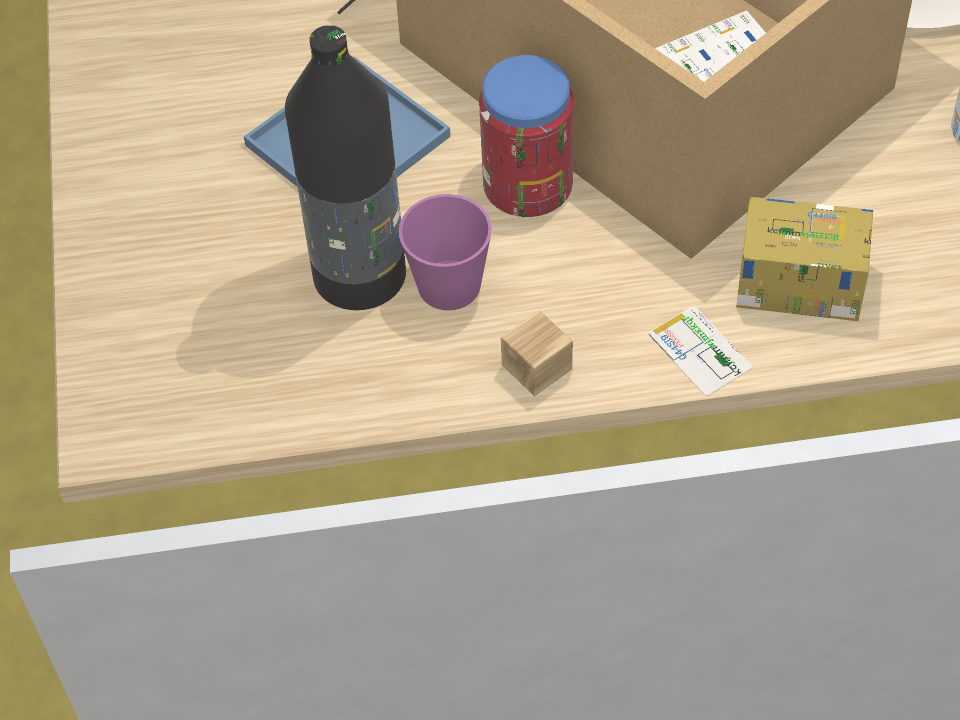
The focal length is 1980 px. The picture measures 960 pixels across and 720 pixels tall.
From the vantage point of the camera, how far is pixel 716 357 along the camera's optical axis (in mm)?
1792

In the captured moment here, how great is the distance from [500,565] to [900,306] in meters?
0.469

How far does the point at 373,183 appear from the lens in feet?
5.588

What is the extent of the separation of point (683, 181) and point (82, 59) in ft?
2.155

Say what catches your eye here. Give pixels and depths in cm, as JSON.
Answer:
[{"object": "block", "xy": [537, 353], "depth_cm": 174.7}, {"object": "bottle", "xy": [346, 176], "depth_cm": 168.2}]

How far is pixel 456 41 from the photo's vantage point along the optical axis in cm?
194.0

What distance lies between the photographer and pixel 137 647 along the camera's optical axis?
1654mm

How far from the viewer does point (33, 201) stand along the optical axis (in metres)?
3.113

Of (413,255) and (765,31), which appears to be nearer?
(413,255)

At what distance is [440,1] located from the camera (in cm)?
191.5

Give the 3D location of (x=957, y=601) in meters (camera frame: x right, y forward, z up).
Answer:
(0.434, 1.802, -0.219)

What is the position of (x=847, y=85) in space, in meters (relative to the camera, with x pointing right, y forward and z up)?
(0.349, 1.883, 0.261)

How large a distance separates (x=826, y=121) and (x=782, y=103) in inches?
4.50

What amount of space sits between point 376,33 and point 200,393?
467 millimetres

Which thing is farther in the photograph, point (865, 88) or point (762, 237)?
point (865, 88)

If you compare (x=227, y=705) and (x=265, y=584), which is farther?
(x=227, y=705)

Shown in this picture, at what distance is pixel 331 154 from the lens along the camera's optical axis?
5.440 ft

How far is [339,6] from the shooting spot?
206.4 cm
